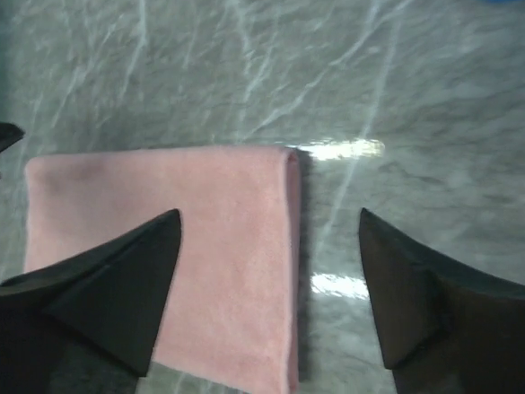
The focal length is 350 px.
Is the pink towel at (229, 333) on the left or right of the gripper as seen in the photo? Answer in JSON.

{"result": "left"}

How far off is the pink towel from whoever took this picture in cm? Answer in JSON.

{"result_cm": 28.3}

